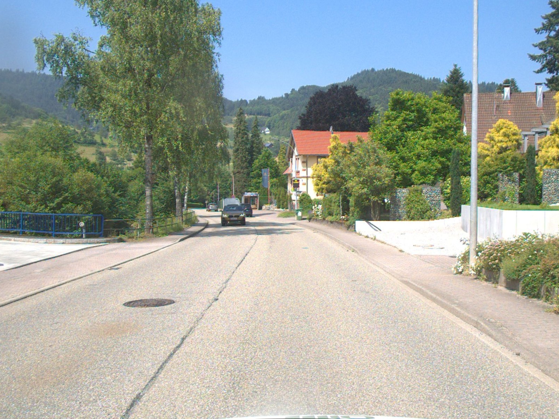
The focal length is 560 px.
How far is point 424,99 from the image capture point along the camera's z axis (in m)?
40.2

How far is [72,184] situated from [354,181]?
61.2ft

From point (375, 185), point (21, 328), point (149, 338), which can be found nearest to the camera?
point (149, 338)

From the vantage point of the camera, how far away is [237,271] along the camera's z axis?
1332 cm

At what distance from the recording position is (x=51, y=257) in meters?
17.9

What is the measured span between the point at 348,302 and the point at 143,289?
404 centimetres

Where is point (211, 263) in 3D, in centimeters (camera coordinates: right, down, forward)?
(-182, 139, 1529)

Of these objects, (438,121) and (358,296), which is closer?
(358,296)

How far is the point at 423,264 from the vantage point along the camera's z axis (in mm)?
14401

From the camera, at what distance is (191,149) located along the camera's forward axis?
3923 cm

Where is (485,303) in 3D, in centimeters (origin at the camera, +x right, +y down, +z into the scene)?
(305, 134, 828)

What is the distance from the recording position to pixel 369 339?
21.7ft

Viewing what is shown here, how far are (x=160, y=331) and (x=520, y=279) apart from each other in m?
5.95

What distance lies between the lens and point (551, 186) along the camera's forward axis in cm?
2832

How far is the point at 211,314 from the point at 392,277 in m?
5.64

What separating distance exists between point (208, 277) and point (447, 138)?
29559 mm

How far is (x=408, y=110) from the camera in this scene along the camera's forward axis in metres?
39.4

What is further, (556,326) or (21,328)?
(21,328)

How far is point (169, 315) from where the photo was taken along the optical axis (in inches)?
321

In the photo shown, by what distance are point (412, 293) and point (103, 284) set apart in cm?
621

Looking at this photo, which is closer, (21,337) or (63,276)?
(21,337)

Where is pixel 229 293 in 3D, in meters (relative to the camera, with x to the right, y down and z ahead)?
(-0.87, 1.41, 9.96)

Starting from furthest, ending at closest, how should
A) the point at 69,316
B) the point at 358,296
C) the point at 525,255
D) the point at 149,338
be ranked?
the point at 358,296
the point at 525,255
the point at 69,316
the point at 149,338
